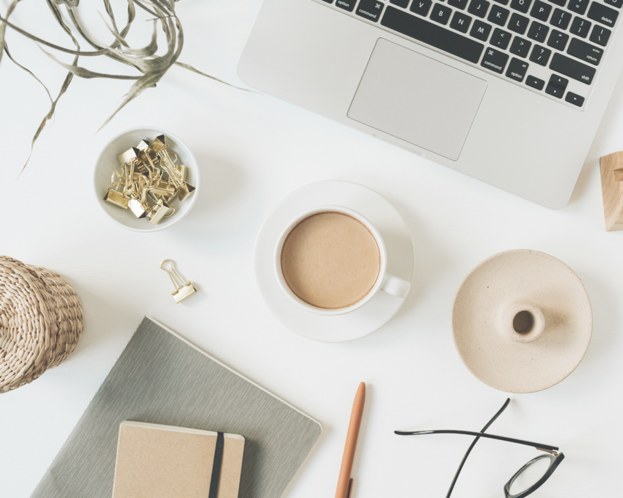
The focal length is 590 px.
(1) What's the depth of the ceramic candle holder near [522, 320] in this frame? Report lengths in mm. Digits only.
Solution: 537
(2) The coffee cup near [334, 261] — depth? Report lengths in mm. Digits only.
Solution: 517
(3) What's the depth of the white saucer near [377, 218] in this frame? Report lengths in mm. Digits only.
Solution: 540
